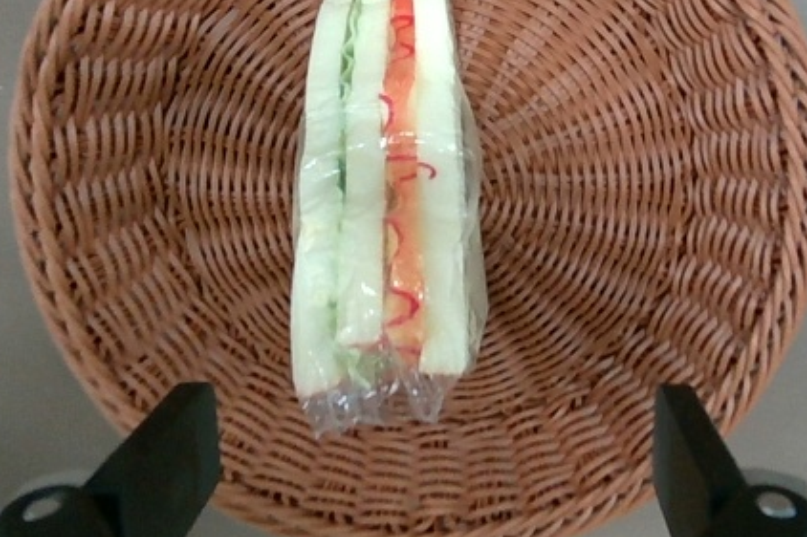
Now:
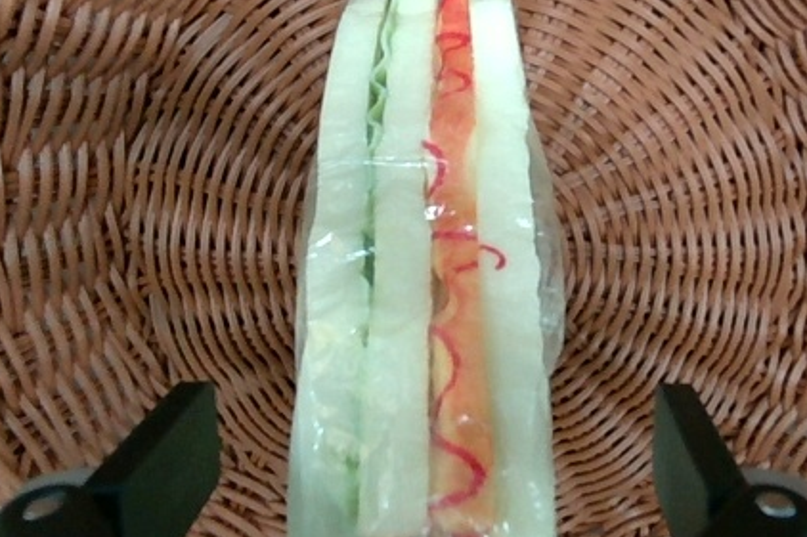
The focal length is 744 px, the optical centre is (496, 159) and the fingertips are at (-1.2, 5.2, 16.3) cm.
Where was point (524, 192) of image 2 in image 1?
[450, 126]
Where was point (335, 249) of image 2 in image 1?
[318, 169]
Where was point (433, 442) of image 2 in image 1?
[385, 288]
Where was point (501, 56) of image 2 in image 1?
[437, 31]
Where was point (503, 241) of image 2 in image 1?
[434, 159]
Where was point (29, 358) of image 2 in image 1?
[100, 274]
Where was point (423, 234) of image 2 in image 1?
[379, 157]
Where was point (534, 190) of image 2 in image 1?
[457, 124]
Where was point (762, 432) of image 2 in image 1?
[665, 319]
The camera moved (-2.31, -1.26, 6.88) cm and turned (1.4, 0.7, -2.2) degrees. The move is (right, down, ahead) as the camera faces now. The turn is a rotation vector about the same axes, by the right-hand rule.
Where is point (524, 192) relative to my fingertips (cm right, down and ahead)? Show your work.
Same point in image 1: (450, 126)
Lens distortion: small
Without the rotation = (450, 126) rotated by (-1.4, -0.7, 2.2) degrees = (442, 142)
Disparity in x = 442 - 524 = -82 px
Pixels from centre = 442 - 496 = -54 px
Depth = (focal length * move right - pixels from centre * move ahead) / disparity = (744 * (-2.31) - (-54) * 6.88) / (-82) = (-1718.64 - (-371.52)) / (-82) = -1347.12 / (-82) = 16.4 cm
Right of the camera = (x - centre x) * depth / focal length = (524 - 496) * 16.4 / 744 = 0.6 cm
Down from the camera = (y - centre y) * depth / focal length = (192 - 159) * 16.4 / 744 = 0.7 cm
From the fingertips = (right, down, depth) - fingertips = (0.6, 0.7, 16.4) - (-1.2, 5.2, 16.3) = (1.8, -4.5, 0.1) cm
Between the fingers? no
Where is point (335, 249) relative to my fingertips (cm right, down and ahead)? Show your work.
Same point in image 1: (318, 169)
Lens distortion: small
Without the rotation = (318, 169) rotated by (-1.4, -0.7, 2.2) degrees = (308, 180)
Disparity in y = 180 - 249 = -69 px
Pixels from centre = 180 - 159 = 21 px
Depth = (focal length * move down - pixels from centre * move ahead) / disparity = (744 * (-1.26) - 21 * 6.88) / (-69) = (-937.44 - 144.48) / (-69) = -1081.92 / (-69) = 15.7 cm
Right of the camera = (x - centre x) * depth / focal length = (335 - 496) * 15.7 / 744 = -3.4 cm
Down from the camera = (y - centre y) * depth / focal length = (249 - 159) * 15.7 / 744 = 1.9 cm
From the fingertips = (right, down, depth) - fingertips = (-3.4, 1.9, 15.7) - (-1.2, 5.2, 16.3) = (-2.2, -3.3, -0.6) cm
Between the fingers? no
